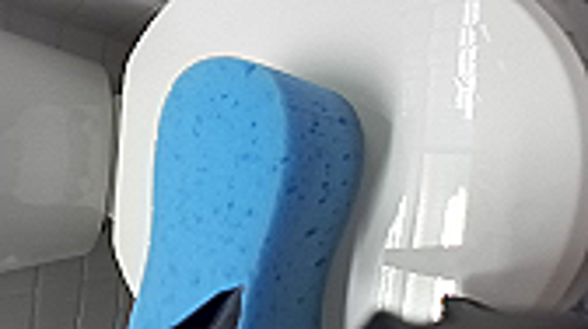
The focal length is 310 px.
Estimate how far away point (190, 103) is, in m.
0.165
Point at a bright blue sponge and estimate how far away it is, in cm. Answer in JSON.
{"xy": [229, 176], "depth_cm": 14.4}
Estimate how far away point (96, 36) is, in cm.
60.6
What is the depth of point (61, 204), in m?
0.462
